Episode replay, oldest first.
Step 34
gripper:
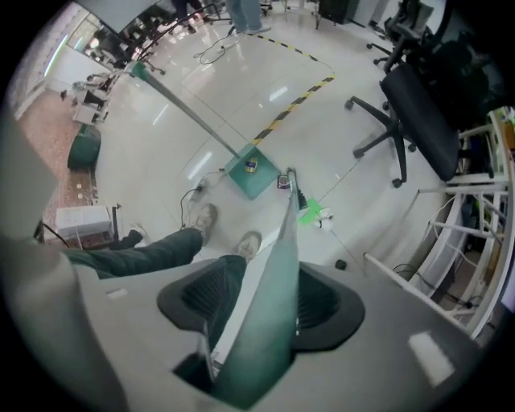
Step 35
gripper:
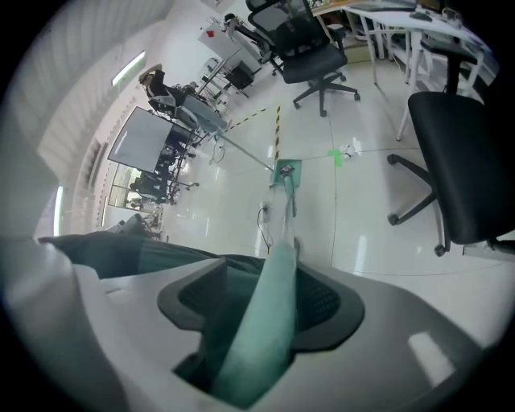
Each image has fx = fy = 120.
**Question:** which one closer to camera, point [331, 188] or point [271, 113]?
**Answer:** point [331, 188]

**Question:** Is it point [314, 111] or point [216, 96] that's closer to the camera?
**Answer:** point [314, 111]

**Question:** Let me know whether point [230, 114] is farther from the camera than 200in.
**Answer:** nope

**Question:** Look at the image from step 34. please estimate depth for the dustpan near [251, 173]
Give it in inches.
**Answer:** approximately 28.3in

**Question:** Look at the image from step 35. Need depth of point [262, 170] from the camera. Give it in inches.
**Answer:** approximately 49.4in

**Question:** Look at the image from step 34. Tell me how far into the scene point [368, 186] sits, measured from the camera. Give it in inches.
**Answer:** approximately 24.1in

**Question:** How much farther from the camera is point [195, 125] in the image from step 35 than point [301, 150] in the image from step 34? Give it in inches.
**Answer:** 41.4in

